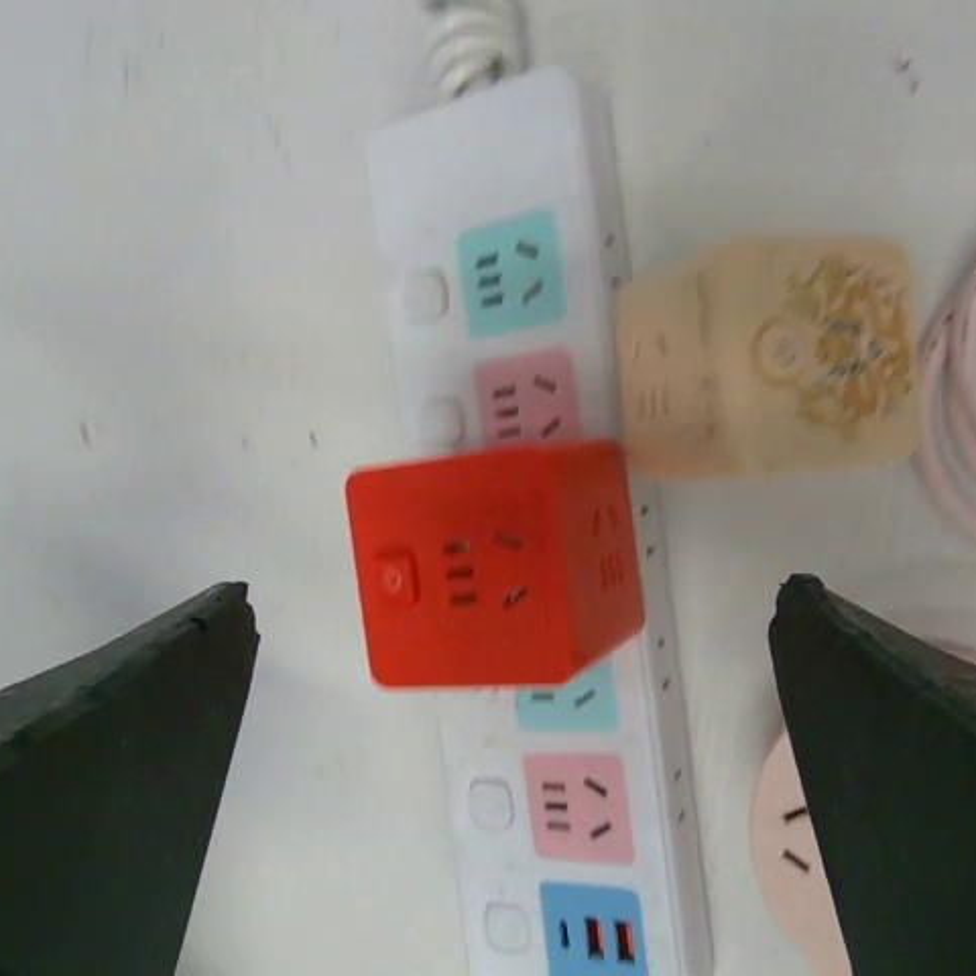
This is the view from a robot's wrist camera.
Is the beige adapter currently left of the gripper?
Options: No | Yes
-> No
How do I get the beige adapter at (765, 356) to the location of the red cube plug at (493, 564)? Answer in camera directions: left/right, up/down, forward/back.
Options: left 2.4in, up 1.9in, forward 0.7in | right 2.4in, down 1.9in, forward 0.7in | left 2.4in, down 1.9in, forward 0.7in | right 2.4in, up 1.9in, forward 0.7in
-> left 2.4in, down 1.9in, forward 0.7in
